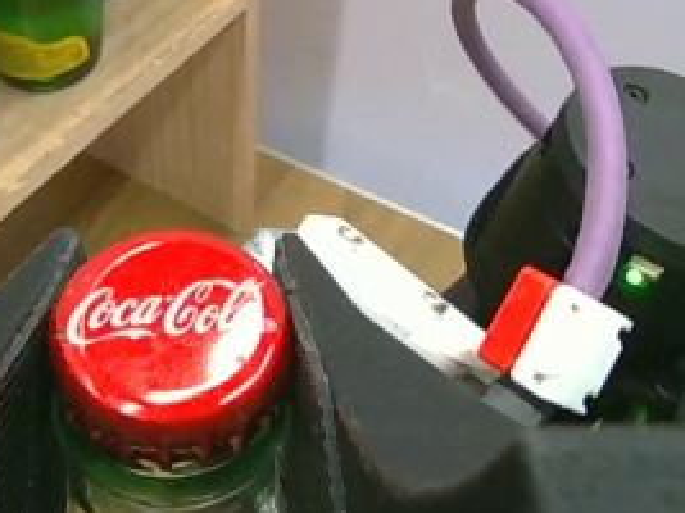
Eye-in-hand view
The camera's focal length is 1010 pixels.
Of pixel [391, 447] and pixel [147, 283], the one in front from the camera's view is pixel [391, 447].
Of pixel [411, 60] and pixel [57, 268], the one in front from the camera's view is pixel [57, 268].
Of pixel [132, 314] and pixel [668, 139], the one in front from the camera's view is pixel [132, 314].
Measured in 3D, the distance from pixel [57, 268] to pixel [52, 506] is 29mm.
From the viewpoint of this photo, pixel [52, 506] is 110mm away.
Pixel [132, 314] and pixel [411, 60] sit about 640mm from each other.
